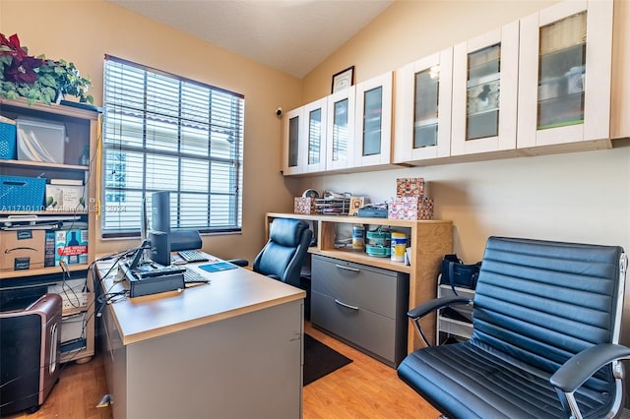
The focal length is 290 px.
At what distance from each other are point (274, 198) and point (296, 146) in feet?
2.28

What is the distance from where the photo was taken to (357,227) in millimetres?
2795

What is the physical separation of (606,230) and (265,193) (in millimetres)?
2916

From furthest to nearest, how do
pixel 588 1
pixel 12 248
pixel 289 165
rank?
1. pixel 289 165
2. pixel 12 248
3. pixel 588 1

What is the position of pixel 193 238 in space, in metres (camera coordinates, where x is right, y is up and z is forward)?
(-1.11, -0.27, 2.61)

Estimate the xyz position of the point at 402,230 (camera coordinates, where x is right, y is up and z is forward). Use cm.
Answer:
(78, -19, 256)

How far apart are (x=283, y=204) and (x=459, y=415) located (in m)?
2.87

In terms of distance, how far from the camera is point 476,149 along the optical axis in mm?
1896

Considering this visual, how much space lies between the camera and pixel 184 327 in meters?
1.05

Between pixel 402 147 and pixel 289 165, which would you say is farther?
pixel 289 165

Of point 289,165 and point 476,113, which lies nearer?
point 476,113

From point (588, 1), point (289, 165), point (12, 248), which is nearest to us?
point (588, 1)

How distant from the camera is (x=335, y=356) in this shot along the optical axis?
7.38 feet

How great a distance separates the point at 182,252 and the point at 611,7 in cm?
316

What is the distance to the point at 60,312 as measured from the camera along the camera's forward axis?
6.15 ft

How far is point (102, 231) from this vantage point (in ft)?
7.88

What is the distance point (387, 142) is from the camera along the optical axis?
7.81 ft

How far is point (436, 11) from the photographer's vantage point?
2.38 meters

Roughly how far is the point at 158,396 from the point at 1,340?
4.14ft

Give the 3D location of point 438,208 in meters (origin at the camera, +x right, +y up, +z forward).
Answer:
(1.04, 0.01, 2.40)

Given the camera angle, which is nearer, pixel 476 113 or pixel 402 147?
pixel 476 113

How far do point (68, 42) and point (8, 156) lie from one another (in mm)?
1058

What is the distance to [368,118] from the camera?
257 cm
